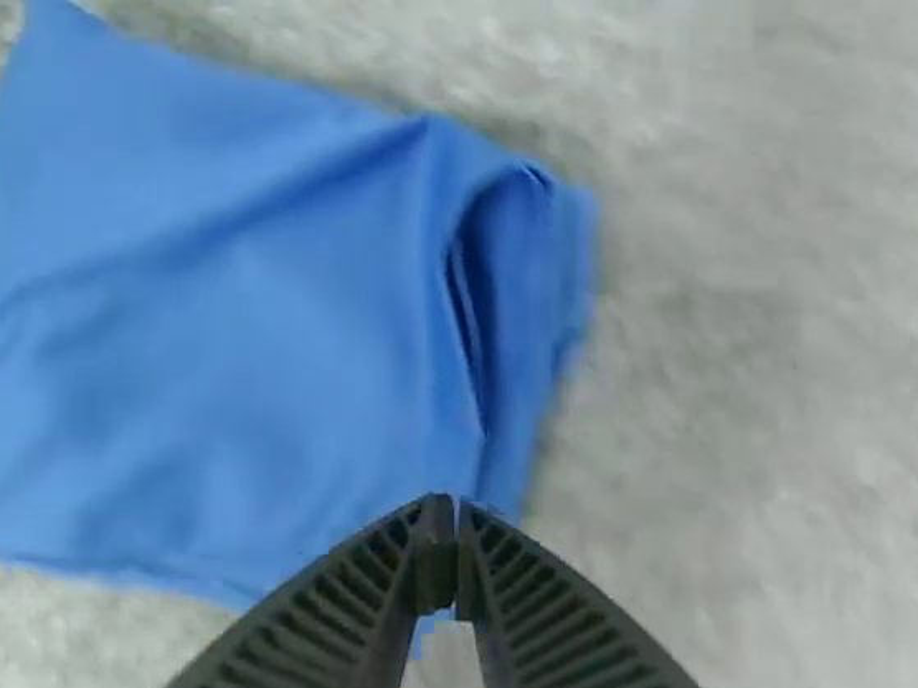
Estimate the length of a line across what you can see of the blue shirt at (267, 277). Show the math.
True span ≈ 16.3 cm
Endpoints: (171, 587), (326, 91)
Apparent span = √((326 - 171)² + (587 - 91)²) = 520 px
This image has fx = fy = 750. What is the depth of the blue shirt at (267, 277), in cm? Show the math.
Distance = focal length × true span / apparent span = 750 × 16.3 / 520 = 23.5 cm
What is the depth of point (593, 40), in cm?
24.6
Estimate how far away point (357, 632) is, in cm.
9.6
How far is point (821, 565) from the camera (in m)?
0.27
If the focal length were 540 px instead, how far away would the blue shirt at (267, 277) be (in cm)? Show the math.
Distance = focal length × true span / apparent span = 540 × 16.3 / 520 = 16.9 cm
